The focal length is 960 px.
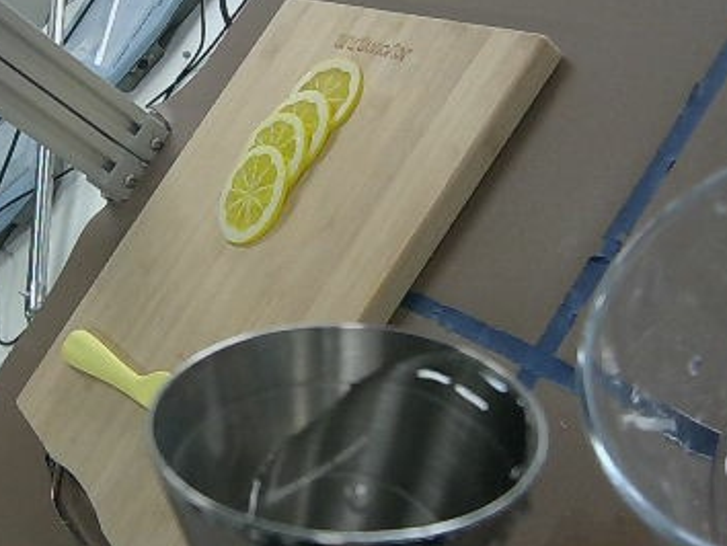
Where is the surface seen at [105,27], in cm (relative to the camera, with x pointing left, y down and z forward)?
(29.4, -28.1, 106.1)

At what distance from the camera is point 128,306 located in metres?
0.58

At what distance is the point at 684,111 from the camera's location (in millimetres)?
413

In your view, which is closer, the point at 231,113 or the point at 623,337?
the point at 623,337

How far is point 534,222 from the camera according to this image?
1.425 ft

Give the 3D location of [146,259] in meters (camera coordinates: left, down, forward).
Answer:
(0.136, -0.008, 0.592)

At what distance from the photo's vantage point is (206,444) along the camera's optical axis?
0.595 feet

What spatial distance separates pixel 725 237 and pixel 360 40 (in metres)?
0.42

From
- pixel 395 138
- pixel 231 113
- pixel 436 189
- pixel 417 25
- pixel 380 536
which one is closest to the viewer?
pixel 380 536

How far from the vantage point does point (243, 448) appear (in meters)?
0.19

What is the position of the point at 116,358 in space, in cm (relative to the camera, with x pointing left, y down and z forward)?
(14.5, 5.0, 55.3)

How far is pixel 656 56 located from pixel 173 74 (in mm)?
628

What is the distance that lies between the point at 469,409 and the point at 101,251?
1.697 feet

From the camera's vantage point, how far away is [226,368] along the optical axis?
0.19m

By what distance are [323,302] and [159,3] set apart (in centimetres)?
64.3

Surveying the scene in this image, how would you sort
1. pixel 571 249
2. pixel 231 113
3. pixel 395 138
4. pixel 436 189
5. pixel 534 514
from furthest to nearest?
pixel 231 113 → pixel 395 138 → pixel 436 189 → pixel 571 249 → pixel 534 514

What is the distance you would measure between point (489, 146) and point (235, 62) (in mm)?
273

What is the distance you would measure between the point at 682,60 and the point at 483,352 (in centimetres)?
15.3

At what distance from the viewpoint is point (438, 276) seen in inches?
17.91

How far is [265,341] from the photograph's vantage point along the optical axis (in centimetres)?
19.4

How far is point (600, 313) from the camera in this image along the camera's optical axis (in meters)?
0.15

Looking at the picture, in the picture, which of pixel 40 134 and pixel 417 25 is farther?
pixel 40 134

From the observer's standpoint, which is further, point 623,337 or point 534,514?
point 534,514
